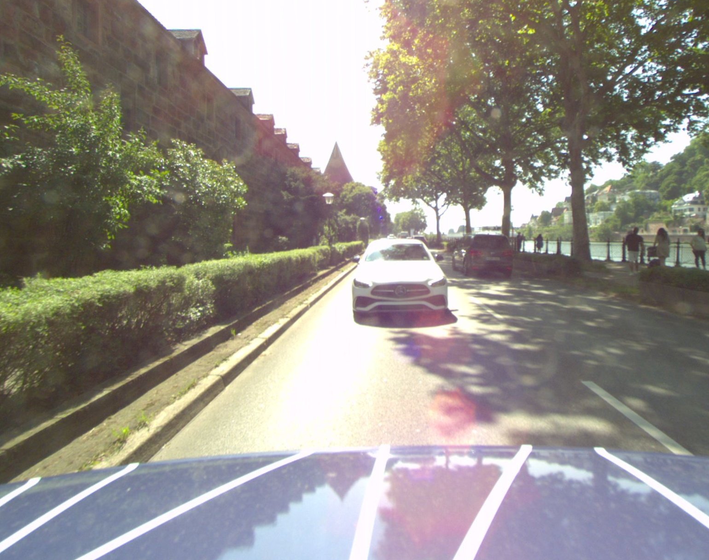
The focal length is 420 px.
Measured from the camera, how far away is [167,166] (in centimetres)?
1284

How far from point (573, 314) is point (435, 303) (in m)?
3.12

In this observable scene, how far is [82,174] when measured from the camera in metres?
8.32

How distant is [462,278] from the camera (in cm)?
1591

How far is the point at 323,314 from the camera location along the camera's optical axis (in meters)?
9.12

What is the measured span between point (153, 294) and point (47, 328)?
1.42 metres

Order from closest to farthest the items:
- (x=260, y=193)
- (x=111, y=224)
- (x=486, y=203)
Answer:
(x=111, y=224) < (x=260, y=193) < (x=486, y=203)

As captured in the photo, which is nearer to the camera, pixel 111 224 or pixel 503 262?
pixel 111 224

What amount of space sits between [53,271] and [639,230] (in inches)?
679

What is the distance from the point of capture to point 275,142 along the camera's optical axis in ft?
98.3

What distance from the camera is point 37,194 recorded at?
7214 millimetres

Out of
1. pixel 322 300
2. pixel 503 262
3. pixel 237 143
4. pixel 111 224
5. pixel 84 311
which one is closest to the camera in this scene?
pixel 84 311

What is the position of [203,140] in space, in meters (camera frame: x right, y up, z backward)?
(-6.56, 6.18, -18.49)

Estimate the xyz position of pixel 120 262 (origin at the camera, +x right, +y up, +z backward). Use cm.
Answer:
(-691, 57, -1313)

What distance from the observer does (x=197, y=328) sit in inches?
229

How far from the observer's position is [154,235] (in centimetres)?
1268

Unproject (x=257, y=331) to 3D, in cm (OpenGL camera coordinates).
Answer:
(-154, -80, -707)

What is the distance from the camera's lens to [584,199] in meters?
16.8

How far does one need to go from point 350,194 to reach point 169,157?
60256 millimetres

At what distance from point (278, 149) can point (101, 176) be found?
24.2m

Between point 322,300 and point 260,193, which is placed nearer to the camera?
point 322,300

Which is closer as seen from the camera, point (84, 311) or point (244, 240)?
point (84, 311)

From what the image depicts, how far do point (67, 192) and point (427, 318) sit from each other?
744 centimetres
